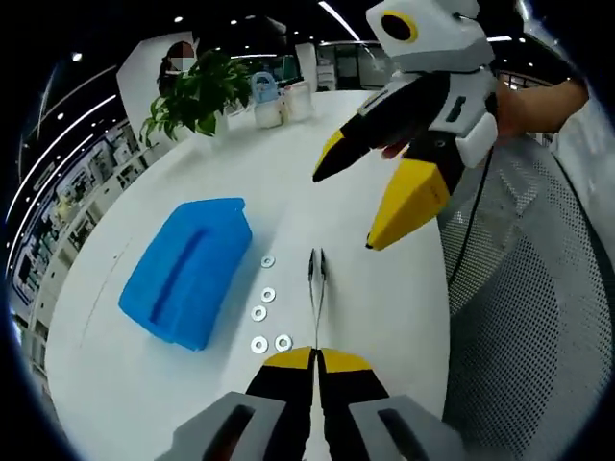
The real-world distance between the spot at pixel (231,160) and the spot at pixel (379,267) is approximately 435 millimeters.
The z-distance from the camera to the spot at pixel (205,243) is 248 millimeters.
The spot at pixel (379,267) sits 195 millimeters from the camera.
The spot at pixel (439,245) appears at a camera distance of 200 millimeters.
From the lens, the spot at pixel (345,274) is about 196 millimeters away.
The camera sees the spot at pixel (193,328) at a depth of 144 millimeters.
